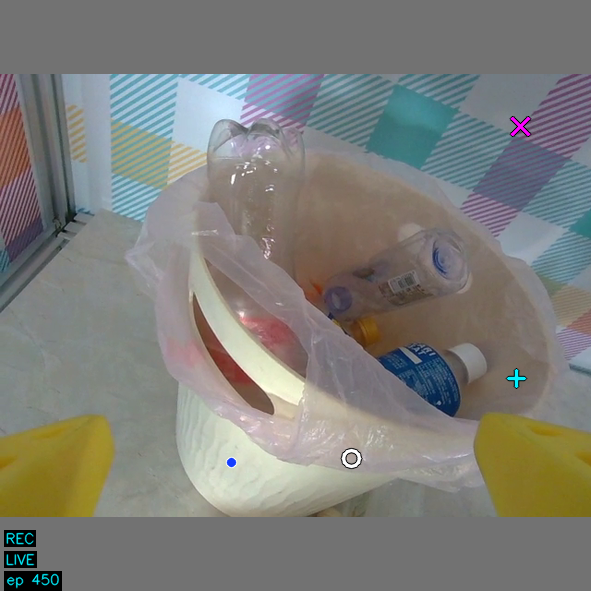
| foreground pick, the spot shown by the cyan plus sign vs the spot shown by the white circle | The spot shown by the white circle |
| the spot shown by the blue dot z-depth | 27.1 cm |
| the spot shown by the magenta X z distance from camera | 46.6 cm |
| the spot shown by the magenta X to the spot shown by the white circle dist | 50.2 cm |
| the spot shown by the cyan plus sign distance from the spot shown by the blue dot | 21.4 cm |
